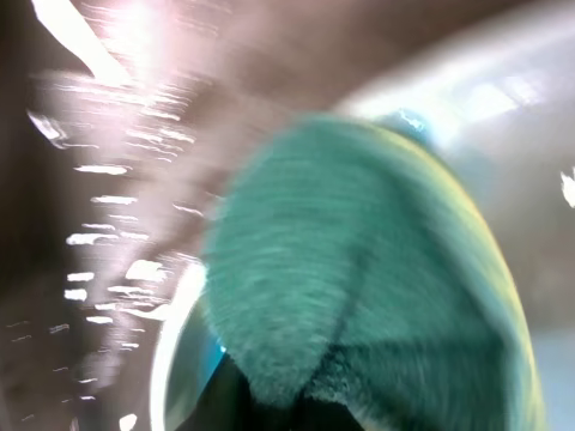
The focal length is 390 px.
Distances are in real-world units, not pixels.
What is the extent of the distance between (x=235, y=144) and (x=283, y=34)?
0.072ft

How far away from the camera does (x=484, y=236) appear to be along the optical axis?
8.4 centimetres

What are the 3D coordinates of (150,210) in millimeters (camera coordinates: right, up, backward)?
(-30, 1, -85)

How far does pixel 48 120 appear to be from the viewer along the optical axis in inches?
3.06

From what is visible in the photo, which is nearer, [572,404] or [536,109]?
[536,109]

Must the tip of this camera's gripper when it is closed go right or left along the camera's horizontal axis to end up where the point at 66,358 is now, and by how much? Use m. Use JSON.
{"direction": "left", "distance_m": 0.051}

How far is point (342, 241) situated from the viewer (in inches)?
2.95

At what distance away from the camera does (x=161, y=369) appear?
0.094 meters

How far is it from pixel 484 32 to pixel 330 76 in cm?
2.7

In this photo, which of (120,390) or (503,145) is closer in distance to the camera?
(503,145)

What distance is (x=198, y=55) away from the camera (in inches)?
2.86

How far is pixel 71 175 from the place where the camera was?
8.2 centimetres

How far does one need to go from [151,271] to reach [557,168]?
8.7cm

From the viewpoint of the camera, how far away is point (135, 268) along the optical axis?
86mm

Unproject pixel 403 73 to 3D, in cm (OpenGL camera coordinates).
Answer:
(2.1, 2.6, -7.1)

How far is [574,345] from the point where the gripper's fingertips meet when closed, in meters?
0.076

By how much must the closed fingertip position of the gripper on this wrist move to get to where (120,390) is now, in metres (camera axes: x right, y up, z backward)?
(-0.039, -0.012, -0.004)

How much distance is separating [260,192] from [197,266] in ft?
0.085

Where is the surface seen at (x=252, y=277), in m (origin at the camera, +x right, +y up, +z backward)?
(-0.007, -0.012, -0.076)

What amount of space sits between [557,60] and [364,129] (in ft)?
0.115

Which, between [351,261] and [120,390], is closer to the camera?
[351,261]

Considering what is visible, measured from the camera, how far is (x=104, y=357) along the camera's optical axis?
3.76 inches

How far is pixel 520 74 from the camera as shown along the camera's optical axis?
71 millimetres

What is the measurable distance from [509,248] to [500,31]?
44 millimetres
